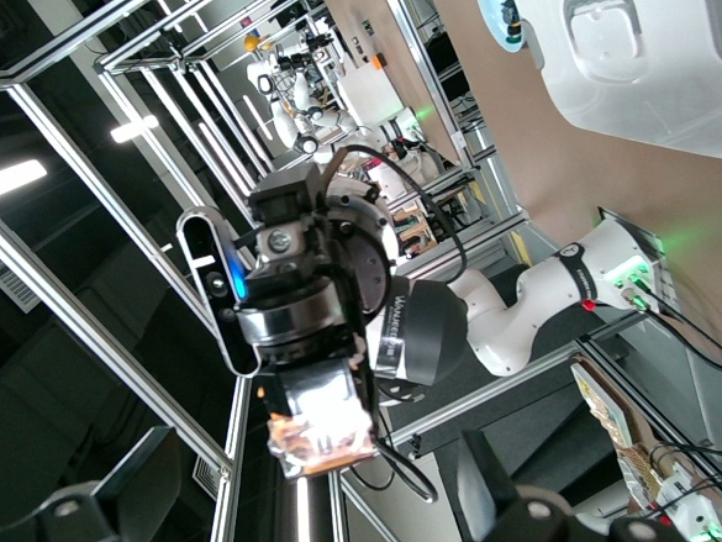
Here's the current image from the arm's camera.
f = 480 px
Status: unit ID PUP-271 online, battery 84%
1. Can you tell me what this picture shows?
A white robot arm with a camera on its wrist reaches toward the viewer in a lab with metal framing, and more robot arms are visible in the background.
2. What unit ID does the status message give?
PUP-271
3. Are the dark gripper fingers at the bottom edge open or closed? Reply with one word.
Open
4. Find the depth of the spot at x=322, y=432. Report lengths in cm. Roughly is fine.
26 cm
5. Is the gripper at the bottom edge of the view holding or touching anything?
No, there is nothing between its dark fingers.
